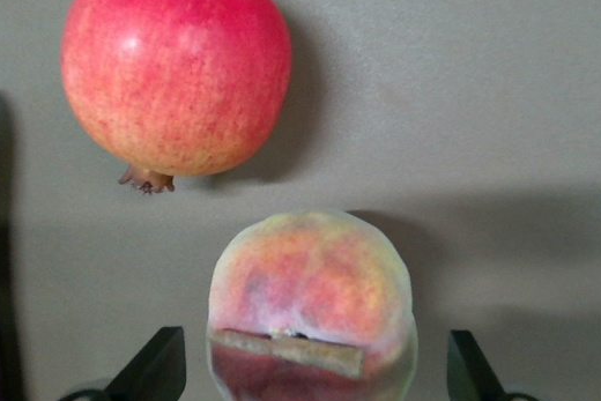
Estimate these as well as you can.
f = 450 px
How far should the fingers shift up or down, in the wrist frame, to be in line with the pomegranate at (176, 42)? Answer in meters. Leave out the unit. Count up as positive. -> 0.103
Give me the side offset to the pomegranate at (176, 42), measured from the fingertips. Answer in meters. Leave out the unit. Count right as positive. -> -0.040
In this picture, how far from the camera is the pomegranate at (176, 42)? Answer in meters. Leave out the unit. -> 0.130
